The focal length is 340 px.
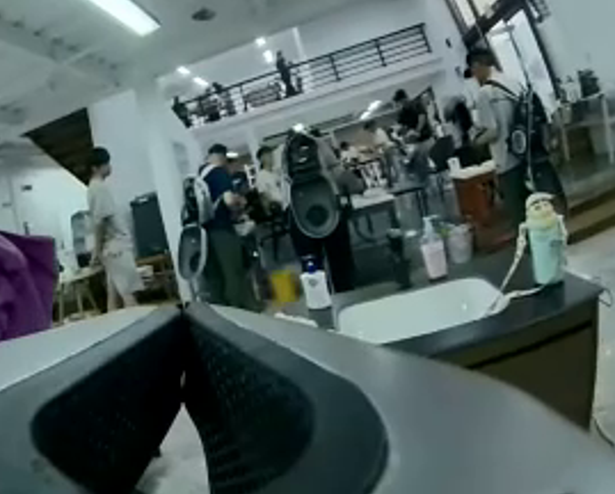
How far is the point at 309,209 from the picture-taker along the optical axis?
8.310 feet

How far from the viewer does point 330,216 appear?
2516 millimetres

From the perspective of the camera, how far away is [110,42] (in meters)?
2.531

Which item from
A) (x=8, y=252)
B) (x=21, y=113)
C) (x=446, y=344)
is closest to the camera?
(x=8, y=252)

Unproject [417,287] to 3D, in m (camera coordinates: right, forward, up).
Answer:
(0.349, 1.192, -0.133)

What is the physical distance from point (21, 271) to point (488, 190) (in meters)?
3.462

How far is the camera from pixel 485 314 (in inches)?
35.23

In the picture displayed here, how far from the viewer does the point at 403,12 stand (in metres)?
4.272

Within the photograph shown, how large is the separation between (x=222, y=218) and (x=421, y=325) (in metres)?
2.155

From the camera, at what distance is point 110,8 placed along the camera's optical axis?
5.269 ft

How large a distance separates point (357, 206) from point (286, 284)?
3.120 feet

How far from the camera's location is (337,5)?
301.6 cm

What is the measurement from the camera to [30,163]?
401.7cm

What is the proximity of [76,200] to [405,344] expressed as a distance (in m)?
4.898

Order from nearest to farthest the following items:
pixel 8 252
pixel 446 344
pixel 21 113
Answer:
pixel 8 252
pixel 446 344
pixel 21 113

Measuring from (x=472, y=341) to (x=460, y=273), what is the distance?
1.328 ft

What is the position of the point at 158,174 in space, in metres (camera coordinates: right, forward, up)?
(-1.543, 3.388, 0.716)

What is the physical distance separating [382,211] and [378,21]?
2.792 meters

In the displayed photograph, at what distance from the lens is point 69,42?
2.244 metres

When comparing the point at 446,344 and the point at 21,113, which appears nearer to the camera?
the point at 446,344

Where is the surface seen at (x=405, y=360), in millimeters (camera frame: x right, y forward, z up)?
(24, 89, -27)

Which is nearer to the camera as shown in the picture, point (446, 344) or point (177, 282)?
point (446, 344)
